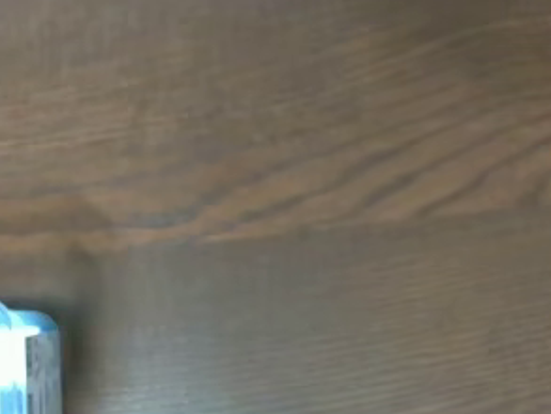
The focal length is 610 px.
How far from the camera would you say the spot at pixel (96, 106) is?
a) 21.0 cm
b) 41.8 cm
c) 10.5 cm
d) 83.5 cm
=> b
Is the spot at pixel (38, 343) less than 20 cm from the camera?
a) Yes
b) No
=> b
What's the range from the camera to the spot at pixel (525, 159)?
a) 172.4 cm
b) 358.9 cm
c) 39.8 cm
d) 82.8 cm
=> c
